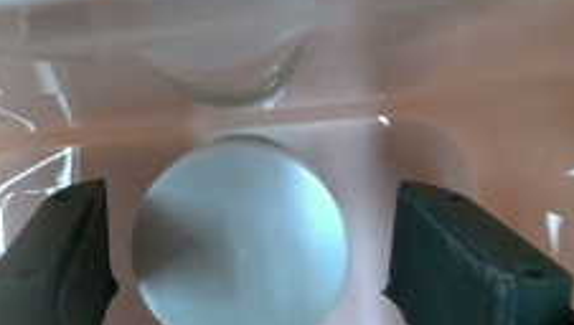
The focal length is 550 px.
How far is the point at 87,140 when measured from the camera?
154mm

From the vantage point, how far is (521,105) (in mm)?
158

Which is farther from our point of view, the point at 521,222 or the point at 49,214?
the point at 521,222

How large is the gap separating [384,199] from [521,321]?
8.4 centimetres

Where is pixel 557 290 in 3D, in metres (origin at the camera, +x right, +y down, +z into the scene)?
(0.033, 0.016, 0.073)

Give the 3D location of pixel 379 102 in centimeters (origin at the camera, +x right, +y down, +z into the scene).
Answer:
(2.4, -1.6, 15.6)

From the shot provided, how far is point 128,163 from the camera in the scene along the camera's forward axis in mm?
154

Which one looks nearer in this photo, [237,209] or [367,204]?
[237,209]

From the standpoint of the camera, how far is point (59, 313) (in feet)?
0.223

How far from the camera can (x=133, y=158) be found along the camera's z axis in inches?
6.08

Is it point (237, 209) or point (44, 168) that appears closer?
point (237, 209)

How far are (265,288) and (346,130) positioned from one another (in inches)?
2.64

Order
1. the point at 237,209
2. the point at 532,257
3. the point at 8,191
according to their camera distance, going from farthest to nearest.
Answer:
1. the point at 8,191
2. the point at 237,209
3. the point at 532,257

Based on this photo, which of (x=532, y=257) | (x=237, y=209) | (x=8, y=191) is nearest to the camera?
(x=532, y=257)

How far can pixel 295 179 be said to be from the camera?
100mm

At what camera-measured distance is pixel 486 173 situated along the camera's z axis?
6.19 inches

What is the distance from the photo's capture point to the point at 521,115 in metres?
0.158

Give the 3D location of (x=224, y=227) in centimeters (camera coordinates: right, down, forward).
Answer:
(-1.2, 1.2, 10.0)

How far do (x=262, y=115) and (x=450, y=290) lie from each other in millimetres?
83

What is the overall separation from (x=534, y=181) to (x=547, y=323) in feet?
0.302

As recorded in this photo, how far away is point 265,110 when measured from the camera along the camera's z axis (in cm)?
15.5

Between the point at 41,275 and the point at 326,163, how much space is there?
0.099 m

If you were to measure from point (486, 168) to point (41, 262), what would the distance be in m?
0.122
